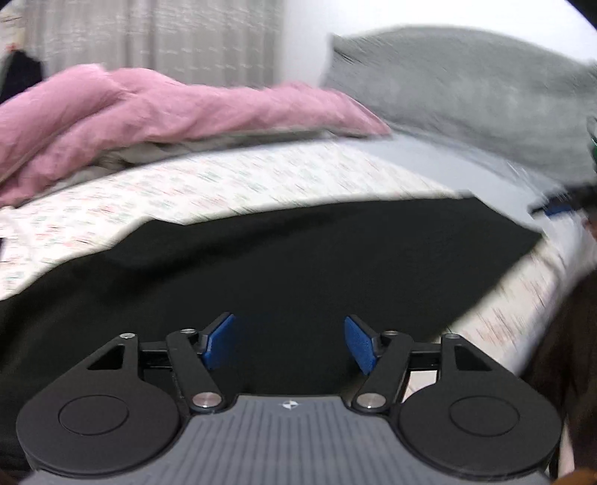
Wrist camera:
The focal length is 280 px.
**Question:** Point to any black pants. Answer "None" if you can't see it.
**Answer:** [299, 269]

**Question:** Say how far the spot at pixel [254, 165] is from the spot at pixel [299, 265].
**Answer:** ~40.9 cm

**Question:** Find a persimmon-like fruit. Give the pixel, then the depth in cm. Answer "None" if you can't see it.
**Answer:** None

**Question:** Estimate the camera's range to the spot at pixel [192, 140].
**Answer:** Approximately 67.3 cm.

